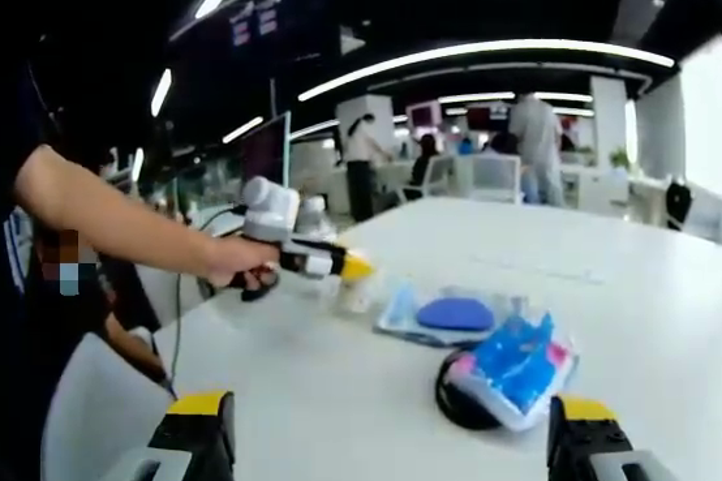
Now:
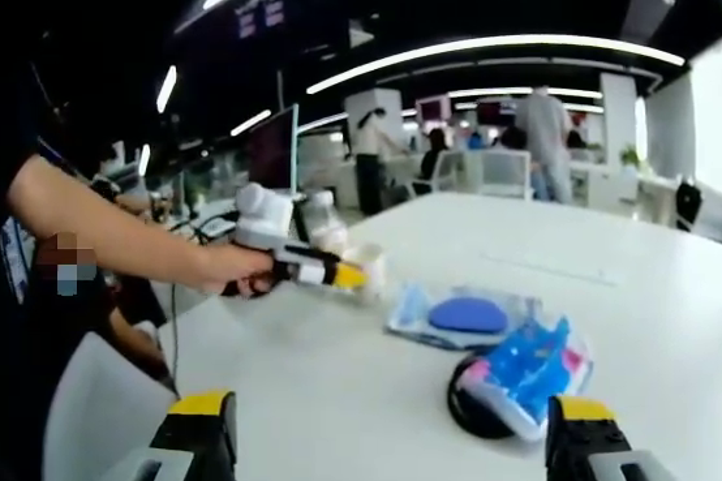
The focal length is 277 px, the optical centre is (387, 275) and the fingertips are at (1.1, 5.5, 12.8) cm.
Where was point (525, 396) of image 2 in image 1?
[510, 387]
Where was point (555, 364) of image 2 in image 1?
[540, 357]
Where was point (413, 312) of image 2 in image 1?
[402, 312]
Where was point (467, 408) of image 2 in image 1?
[455, 401]
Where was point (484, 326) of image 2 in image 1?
[471, 324]
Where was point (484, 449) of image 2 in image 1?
[474, 443]
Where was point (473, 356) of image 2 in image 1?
[460, 351]
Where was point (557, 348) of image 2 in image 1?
[541, 342]
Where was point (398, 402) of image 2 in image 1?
[389, 399]
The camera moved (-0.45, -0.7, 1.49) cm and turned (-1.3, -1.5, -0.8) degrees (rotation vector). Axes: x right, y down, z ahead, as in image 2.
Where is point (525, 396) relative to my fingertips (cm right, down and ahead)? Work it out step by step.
In image 1: (510, 387)
Lens distortion: too large to triangulate
Depth by eye ≈ 21.0 cm
Right of the camera ≈ 12.4 cm
Down from the camera ≈ 10.8 cm
Offset = (right, down, depth) − fingertips = (12.4, 10.8, 21.0) − (1.1, 5.5, 12.8) = (11.3, 5.3, 8.2) cm
Between the fingers? no
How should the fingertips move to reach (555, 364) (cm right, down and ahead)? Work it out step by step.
In image 1: (540, 357)
Lens distortion: too large to triangulate
Depth by eye ≈ 23.3 cm
Right of the camera ≈ 17.1 cm
Down from the camera ≈ 9.0 cm
Offset = (right, down, depth) − fingertips = (17.1, 9.0, 23.3) − (1.1, 5.5, 12.8) = (16.0, 3.5, 10.5) cm
Between the fingers? no
